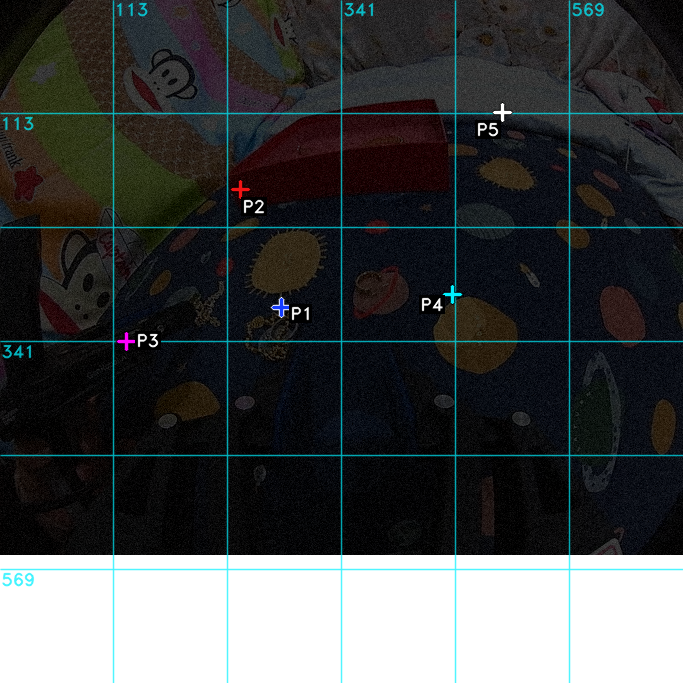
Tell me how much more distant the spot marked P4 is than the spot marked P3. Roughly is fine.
5 cm
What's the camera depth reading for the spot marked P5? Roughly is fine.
30 cm
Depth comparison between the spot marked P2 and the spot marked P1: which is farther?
the spot marked P2
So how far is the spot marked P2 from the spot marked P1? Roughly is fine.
17 cm
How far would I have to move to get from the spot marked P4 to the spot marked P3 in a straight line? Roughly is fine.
18 cm
